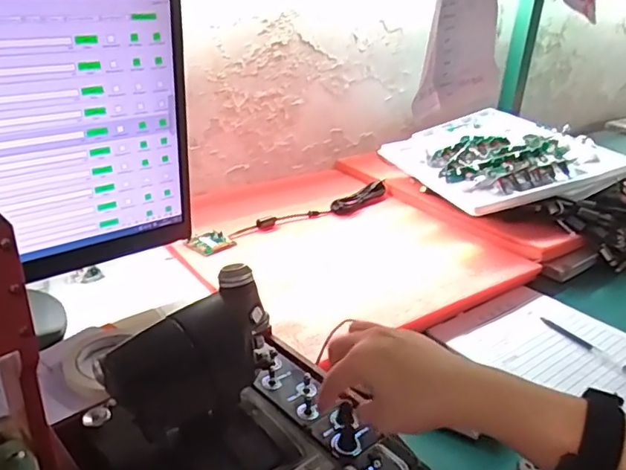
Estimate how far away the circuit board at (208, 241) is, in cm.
82.9
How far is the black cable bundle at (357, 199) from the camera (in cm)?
99.2
